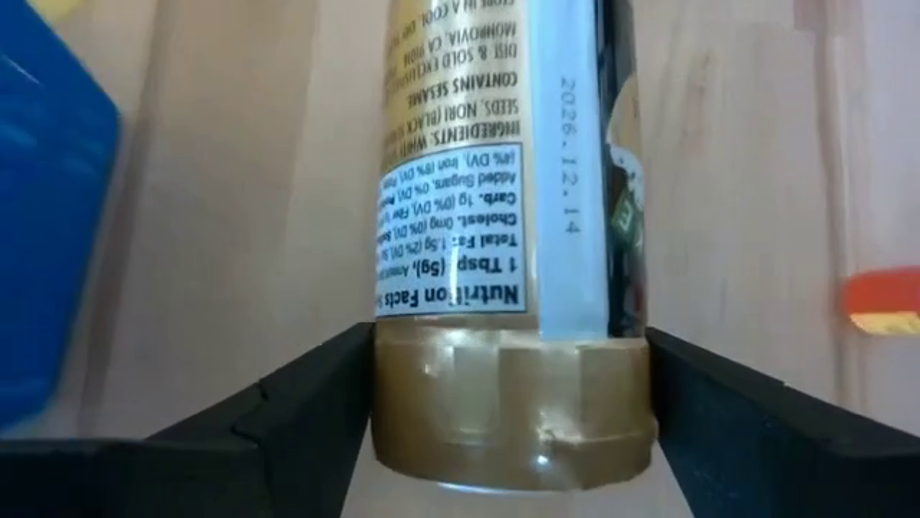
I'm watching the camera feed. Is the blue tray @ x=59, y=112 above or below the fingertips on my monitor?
In the picture, the blue tray @ x=59, y=112 is above the fingertips.
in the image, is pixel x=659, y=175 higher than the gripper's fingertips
Yes.
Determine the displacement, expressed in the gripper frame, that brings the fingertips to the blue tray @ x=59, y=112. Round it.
Approximately 11 centimeters left, 5 centimeters up and 2 centimeters forward.
